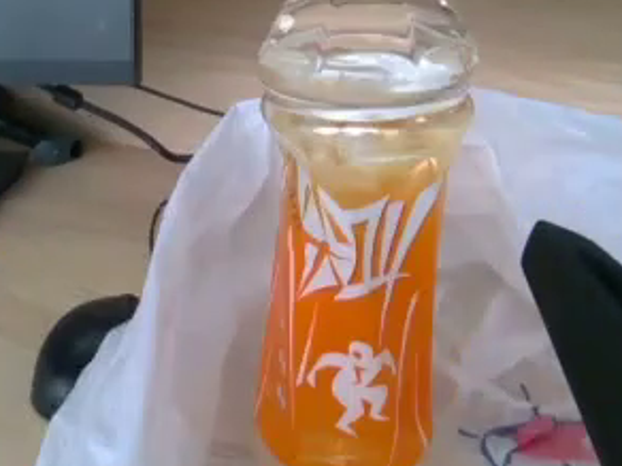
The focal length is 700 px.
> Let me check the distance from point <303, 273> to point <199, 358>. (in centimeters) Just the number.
7.4
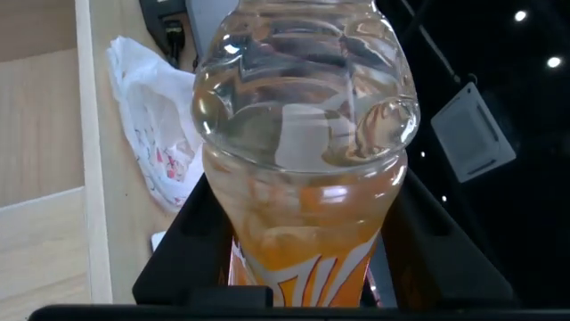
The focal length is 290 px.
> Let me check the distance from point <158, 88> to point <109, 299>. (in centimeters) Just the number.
42.1
